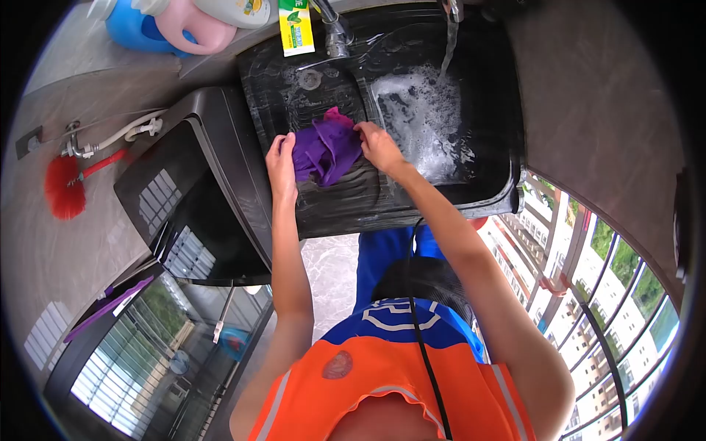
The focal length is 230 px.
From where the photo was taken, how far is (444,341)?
23.8cm

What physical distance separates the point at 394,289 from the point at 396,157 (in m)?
0.28

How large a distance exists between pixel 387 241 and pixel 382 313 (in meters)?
0.40

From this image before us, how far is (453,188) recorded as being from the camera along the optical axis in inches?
25.60

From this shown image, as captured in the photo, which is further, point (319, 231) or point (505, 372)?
point (319, 231)

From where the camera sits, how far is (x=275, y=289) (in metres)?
0.41

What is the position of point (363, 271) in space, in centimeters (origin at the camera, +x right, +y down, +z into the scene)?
(5.0, 13.3, 63.8)

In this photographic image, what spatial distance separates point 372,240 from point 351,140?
13.64 inches

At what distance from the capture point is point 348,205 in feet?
1.93

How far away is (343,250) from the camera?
1.59 meters

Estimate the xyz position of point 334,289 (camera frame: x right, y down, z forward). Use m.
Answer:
(-0.089, 0.536, 1.810)

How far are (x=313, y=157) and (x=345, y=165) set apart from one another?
0.15 meters

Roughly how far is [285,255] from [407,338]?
249mm

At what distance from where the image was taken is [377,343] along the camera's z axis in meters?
0.25

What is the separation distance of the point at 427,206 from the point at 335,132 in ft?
0.78

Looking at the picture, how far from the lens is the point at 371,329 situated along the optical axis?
0.909ft

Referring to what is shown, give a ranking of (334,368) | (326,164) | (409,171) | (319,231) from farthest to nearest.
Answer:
(319,231), (326,164), (409,171), (334,368)

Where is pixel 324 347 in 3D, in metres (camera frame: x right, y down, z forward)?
(-0.026, 0.155, 0.255)

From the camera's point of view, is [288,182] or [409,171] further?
[409,171]

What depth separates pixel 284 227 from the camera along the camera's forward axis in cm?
39.1

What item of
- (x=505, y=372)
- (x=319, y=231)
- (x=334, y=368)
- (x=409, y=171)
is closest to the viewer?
(x=505, y=372)

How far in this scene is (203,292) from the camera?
229.5 centimetres
